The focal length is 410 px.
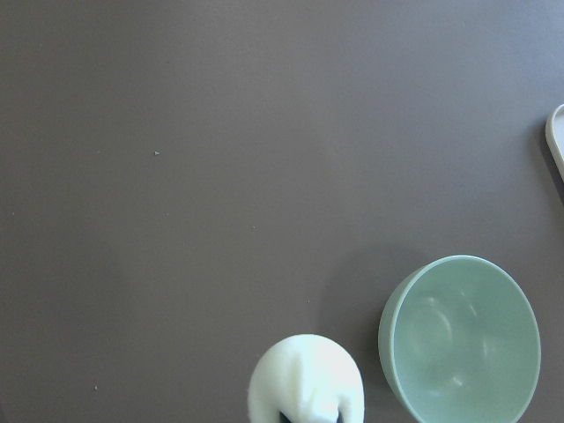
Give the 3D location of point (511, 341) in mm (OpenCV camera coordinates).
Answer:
(187, 104, 334)

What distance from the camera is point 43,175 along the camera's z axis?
11.62 inches

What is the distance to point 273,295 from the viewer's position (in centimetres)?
32.7

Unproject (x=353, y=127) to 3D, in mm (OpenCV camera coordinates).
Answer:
(65, -79, 373)

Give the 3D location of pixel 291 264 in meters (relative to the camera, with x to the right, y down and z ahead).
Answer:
(0.007, 0.042, 0.335)

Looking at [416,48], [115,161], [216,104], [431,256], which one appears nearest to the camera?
[115,161]

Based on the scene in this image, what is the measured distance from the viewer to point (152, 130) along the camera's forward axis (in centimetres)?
32.2

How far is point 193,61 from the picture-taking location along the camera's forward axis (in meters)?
0.342

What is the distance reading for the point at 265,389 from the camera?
0.138m

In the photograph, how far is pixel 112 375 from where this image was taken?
28.6cm

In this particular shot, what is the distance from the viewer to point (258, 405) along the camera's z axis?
0.138 m

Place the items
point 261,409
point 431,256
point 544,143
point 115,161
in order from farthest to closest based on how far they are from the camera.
1. point 544,143
2. point 431,256
3. point 115,161
4. point 261,409

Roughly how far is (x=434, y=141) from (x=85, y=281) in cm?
32.6

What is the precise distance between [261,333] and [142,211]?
0.428 feet

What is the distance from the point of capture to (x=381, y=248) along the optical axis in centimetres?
36.0

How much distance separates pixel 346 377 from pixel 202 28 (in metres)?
0.312

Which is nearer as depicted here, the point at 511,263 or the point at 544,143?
the point at 511,263

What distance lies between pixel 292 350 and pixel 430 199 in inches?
11.07

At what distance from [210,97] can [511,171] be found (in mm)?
307

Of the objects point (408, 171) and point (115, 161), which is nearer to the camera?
point (115, 161)

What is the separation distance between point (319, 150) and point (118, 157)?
165mm

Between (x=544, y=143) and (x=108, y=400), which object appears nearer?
(x=108, y=400)

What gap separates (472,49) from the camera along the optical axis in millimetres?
429
